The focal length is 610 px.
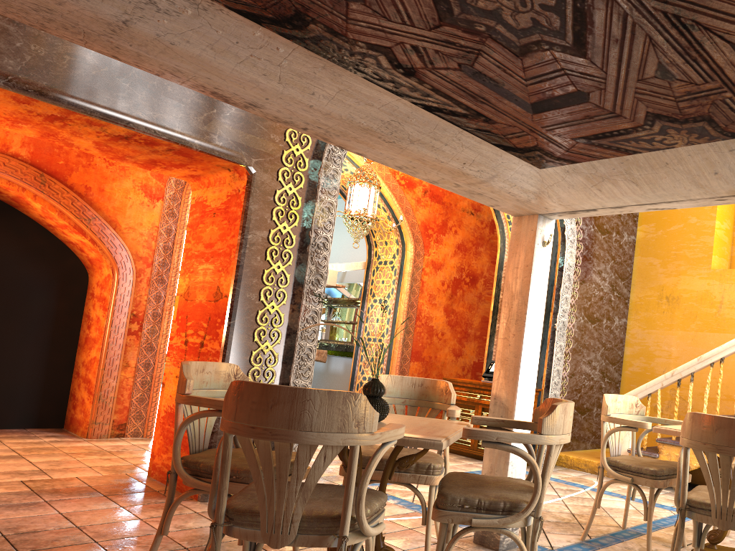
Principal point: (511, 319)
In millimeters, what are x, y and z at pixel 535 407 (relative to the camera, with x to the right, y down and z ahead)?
(303, 1189, 8269)

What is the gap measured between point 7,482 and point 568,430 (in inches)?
183

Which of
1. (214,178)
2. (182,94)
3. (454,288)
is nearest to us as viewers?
(182,94)

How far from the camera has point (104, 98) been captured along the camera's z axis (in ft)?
13.8

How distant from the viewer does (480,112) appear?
302 cm

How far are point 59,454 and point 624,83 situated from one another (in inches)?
253

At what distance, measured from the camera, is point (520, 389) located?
14.7 feet

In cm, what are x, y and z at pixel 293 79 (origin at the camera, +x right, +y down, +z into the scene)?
(-101, -107, 273)

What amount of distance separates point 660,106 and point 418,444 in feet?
6.26

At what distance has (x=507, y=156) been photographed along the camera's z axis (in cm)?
362

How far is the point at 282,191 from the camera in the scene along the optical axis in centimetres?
523

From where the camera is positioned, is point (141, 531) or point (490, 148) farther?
point (141, 531)

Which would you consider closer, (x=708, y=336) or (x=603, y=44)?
(x=603, y=44)

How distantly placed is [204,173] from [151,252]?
266 centimetres

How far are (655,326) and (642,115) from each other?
22.9ft

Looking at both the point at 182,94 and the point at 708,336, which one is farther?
the point at 708,336

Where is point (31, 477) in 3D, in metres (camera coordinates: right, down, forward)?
(-3.99, 1.31, 5.07)

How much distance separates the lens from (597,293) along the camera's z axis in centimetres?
918

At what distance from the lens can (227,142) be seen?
4869 millimetres

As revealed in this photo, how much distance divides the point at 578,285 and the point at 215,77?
21.3ft

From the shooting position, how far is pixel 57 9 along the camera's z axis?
224 cm

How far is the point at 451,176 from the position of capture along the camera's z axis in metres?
3.80

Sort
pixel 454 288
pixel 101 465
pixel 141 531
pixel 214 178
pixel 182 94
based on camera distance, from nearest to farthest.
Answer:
1. pixel 141 531
2. pixel 182 94
3. pixel 214 178
4. pixel 101 465
5. pixel 454 288
